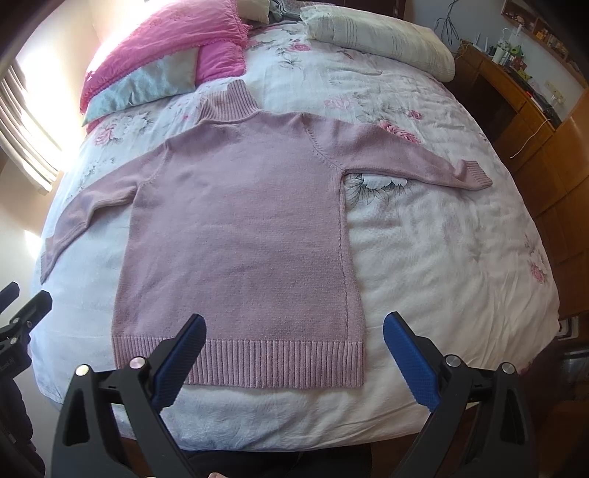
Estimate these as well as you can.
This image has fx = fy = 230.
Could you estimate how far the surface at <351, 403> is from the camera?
0.283m.
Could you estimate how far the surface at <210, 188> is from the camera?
0.414m.
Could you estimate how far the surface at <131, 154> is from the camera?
0.455m.
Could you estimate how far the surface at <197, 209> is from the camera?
0.397m.
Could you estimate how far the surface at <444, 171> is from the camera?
0.428m.
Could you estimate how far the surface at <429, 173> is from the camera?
0.424m.
